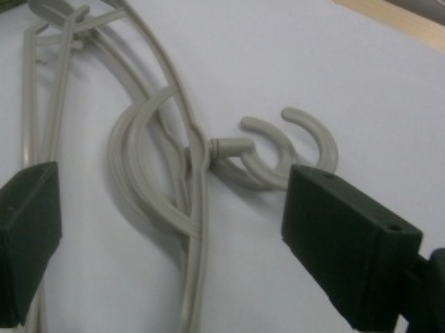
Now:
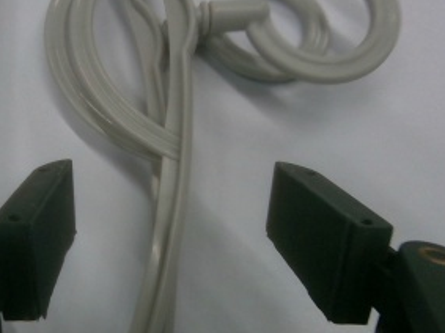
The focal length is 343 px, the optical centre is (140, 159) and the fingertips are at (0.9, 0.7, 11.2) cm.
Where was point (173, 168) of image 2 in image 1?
[197, 245]
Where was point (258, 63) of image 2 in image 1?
[249, 177]
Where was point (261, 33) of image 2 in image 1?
[250, 159]
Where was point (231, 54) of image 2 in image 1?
[232, 170]
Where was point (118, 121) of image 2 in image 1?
[156, 208]
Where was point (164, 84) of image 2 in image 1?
[188, 189]
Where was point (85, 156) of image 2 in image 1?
[134, 237]
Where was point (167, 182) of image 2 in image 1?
[193, 255]
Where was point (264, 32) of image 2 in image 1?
[252, 159]
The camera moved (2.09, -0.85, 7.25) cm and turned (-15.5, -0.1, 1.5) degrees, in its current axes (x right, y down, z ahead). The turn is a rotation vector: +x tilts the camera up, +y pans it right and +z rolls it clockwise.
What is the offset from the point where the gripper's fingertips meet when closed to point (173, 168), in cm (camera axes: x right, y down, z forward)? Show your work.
Match in image 1: (197, 245)
Lens distortion: small
With the camera's turn undone = (197, 245) rotated by (15.5, 0.1, -1.5) degrees = (197, 149)
Shift in x = 197 - 173 = 24 px
Pixels from centre = 197 - 140 = 57 px
Depth = (focal length * move right - pixels from centre * move ahead) / shift = (343 * 2.09 - 57 * 7.25) / 24 = (716.87 - 413.25) / 24 = 303.62 / 24 = 12.7 cm
Right of the camera = (x - centre x) * depth / focal length = (173 - 140) * 12.7 / 343 = 1.2 cm
Down from the camera = (y - centre y) * depth / focal length = (168 - 159) * 12.7 / 343 = 0.3 cm
Offset = (right, down, depth) - fingertips = (1.2, 0.3, 12.7) - (0.9, 0.7, 11.2) = (0.3, -0.4, 1.5) cm
Between the fingers? maybe
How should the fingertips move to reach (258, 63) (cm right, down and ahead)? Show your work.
Match in image 1: (249, 177)
Lens distortion: small
With the camera's turn undone = (249, 177) rotated by (15.5, 0.1, -1.5) degrees = (251, 80)
Shift in y = 80 - 63 = 17 px
Pixels from centre = 80 - 159 = -79 px
Depth = (focal length * move down - pixels from centre * move ahead) / shift = (343 * (-0.85) - (-79) * 7.25) / 17 = (-291.55 - (-572.75)) / 17 = 281.2 / 17 = 16.5 cm
Right of the camera = (x - centre x) * depth / focal length = (258 - 140) * 16.5 / 343 = 5.7 cm
Down from the camera = (y - centre y) * depth / focal length = (63 - 159) * 16.5 / 343 = -4.6 cm
Offset = (right, down, depth) - fingertips = (5.7, -4.6, 16.5) - (0.9, 0.7, 11.2) = (4.8, -5.3, 5.3) cm
Between the fingers? no
